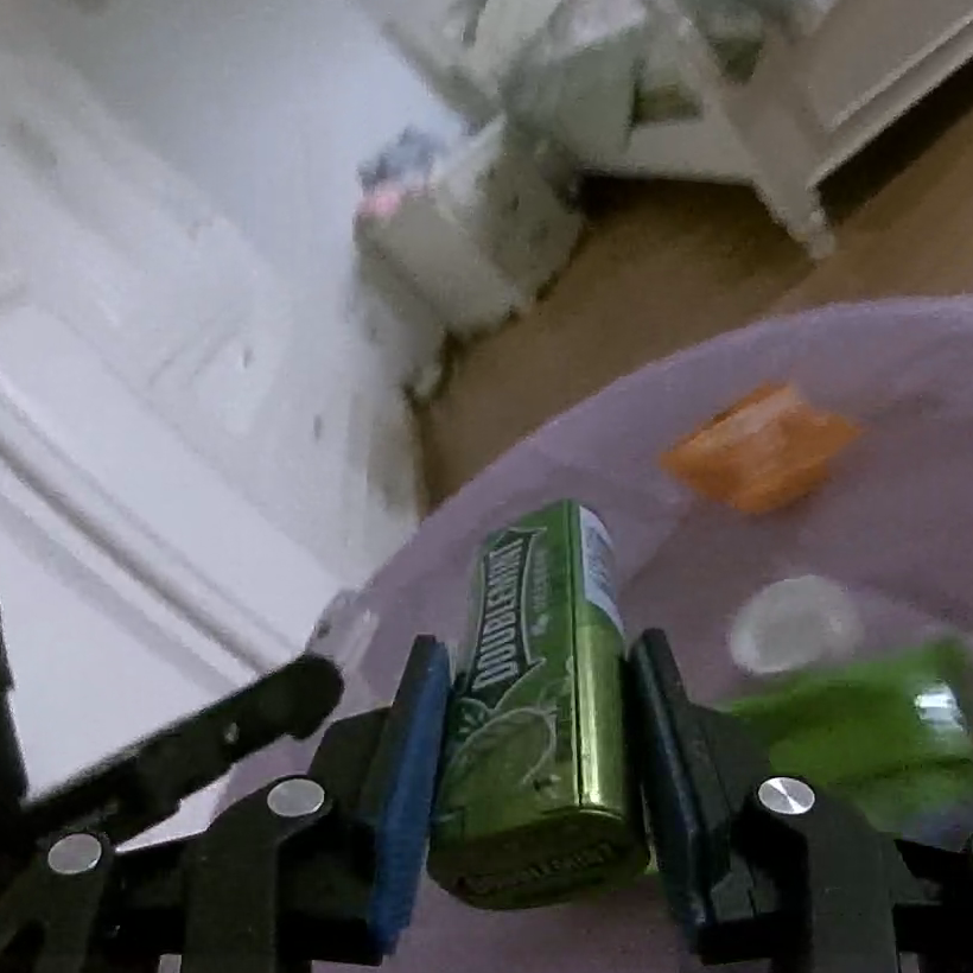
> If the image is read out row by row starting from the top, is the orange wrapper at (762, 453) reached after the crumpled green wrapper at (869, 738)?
no
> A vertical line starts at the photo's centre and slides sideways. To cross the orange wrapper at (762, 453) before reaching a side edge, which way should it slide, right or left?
right
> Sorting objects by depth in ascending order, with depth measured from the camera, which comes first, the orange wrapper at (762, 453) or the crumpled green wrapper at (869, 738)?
the crumpled green wrapper
